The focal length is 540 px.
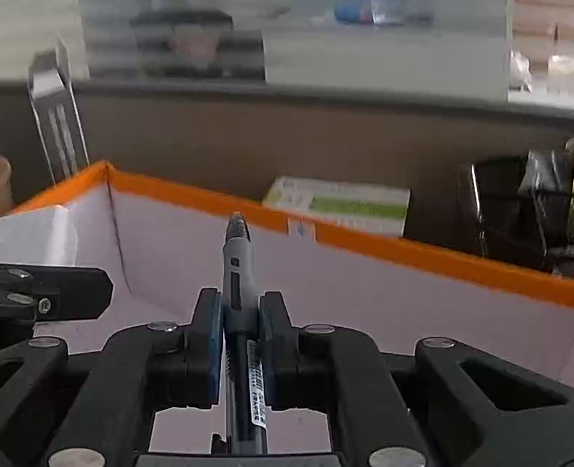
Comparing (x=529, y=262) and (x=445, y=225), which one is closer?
(x=529, y=262)

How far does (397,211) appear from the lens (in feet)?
1.089

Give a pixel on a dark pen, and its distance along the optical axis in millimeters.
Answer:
(239, 273), 138 millimeters

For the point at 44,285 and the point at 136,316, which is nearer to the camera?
the point at 44,285

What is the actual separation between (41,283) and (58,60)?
0.709 ft

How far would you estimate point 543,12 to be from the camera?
10.88 inches

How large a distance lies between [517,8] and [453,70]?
56 mm

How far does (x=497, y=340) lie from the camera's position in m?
0.227

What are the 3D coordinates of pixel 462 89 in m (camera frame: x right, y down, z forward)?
(0.109, -0.086, 0.316)

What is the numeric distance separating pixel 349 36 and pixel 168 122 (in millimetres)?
143

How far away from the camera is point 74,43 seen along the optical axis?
374mm

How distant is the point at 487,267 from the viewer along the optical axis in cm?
22.1

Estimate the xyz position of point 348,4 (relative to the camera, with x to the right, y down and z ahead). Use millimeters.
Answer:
(40, -137, 309)

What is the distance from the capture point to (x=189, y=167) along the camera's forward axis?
391 mm

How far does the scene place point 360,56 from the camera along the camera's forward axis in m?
0.324

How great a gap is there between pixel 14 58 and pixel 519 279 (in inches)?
16.09

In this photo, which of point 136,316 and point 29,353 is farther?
point 136,316

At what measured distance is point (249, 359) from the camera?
0.382ft
